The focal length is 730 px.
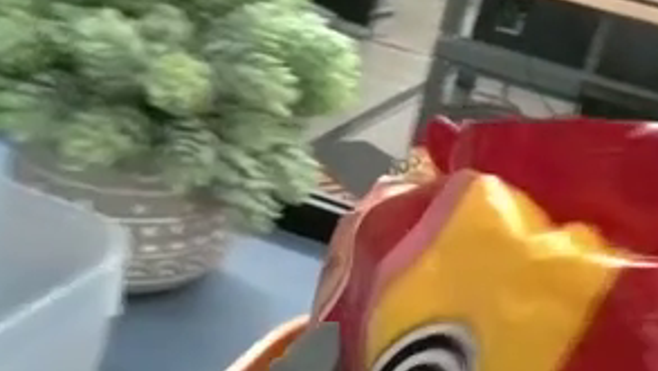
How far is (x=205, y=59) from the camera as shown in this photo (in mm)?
253

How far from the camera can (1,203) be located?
0.723 feet

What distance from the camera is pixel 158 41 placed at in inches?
9.71

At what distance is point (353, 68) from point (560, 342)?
0.786 ft

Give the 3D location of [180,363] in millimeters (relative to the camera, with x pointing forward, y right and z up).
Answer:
(259, -53, -63)

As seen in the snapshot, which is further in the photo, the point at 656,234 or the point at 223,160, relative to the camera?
the point at 223,160

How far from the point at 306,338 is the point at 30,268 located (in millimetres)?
151

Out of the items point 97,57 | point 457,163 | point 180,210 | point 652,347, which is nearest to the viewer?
point 652,347

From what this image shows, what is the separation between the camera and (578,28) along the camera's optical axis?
2771 mm

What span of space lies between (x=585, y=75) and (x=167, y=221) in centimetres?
259.4

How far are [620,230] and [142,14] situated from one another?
21.0cm

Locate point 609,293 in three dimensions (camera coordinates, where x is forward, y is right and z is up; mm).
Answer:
(57, 22, -9)

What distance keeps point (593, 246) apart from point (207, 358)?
22.0 centimetres

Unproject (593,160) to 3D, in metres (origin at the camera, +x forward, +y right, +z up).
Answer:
(0.068, 0.025, 0.002)

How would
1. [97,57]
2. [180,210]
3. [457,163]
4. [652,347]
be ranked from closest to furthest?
[652,347]
[457,163]
[97,57]
[180,210]

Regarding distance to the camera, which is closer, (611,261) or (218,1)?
(611,261)

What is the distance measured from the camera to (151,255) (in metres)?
0.27

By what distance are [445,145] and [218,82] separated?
0.17 metres

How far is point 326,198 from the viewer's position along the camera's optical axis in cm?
36.9

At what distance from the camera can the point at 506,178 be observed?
7.6cm

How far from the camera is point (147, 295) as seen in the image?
0.968ft

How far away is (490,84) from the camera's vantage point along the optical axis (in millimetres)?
3118

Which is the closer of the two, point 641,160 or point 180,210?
point 641,160
